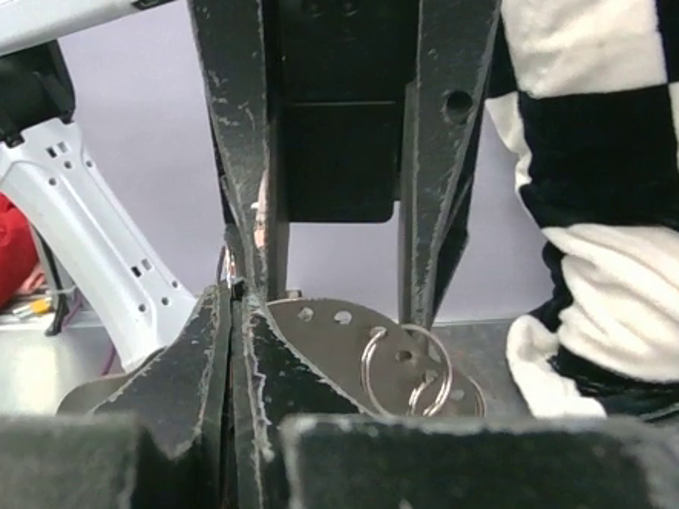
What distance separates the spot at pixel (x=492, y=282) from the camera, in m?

It's roughly 0.775 metres from the lens.

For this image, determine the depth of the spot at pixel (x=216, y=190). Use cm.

Estimated at 76.8 centimetres.

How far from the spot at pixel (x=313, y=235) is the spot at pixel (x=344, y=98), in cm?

Roughly 58.4 centimetres.

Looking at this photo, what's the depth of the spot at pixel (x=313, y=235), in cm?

The camera is 79.1 centimetres from the spot at pixel (x=313, y=235).

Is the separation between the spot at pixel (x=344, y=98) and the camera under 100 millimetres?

nope

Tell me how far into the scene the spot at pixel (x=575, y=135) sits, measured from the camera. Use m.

Estimated at 0.557 metres.

